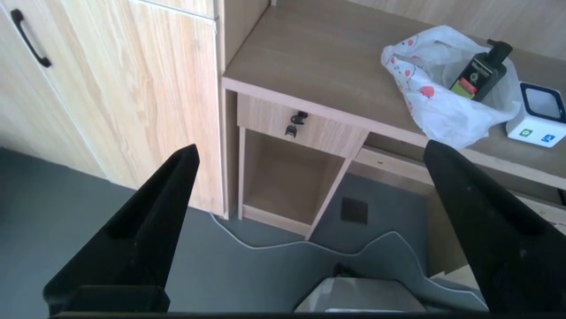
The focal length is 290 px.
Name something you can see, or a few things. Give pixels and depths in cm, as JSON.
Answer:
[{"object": "scanner", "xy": [540, 112], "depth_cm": 57.7}, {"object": "bag", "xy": [434, 97], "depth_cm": 52.0}]

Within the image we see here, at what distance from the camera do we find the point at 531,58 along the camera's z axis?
31.34 inches

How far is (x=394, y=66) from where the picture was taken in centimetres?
56.3

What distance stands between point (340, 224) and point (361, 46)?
69.4 cm

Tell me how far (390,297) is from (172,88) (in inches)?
29.43

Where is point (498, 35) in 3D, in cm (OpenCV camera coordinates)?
(59.7, -35.8, 79.3)

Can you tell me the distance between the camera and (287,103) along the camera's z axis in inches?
23.04

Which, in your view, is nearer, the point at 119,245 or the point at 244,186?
the point at 119,245

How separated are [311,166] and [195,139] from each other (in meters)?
0.55

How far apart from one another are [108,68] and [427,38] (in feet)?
2.38

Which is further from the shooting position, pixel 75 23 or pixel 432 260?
pixel 432 260

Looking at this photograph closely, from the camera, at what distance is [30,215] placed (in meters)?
1.01

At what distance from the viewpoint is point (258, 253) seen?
1.05 metres

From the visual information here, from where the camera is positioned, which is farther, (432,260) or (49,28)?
(432,260)

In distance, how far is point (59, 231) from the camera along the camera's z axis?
0.99m

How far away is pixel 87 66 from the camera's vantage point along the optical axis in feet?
2.09

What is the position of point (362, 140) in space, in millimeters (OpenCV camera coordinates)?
(175, -53, 632)

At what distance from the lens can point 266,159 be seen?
115.7cm
